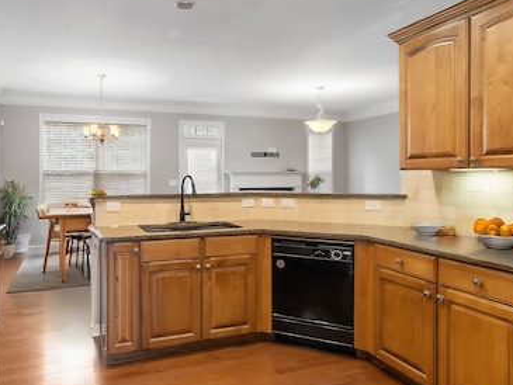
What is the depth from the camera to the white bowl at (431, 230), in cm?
282.0
